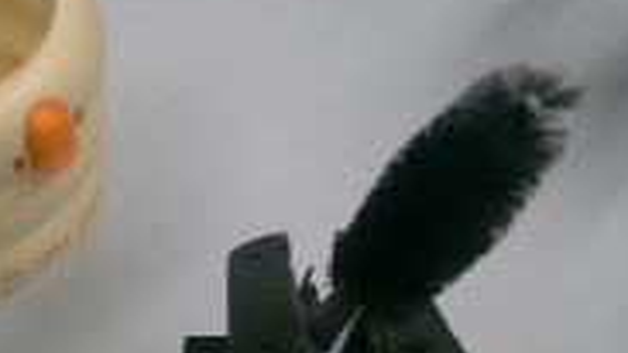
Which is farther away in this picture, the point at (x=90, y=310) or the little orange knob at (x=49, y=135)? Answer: The point at (x=90, y=310).
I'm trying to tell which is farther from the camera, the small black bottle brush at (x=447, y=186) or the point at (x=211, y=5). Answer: The point at (x=211, y=5).
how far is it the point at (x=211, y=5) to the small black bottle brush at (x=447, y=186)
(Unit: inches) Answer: 12.0 inches.
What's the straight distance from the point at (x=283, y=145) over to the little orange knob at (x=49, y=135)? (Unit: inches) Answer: 5.8 inches.
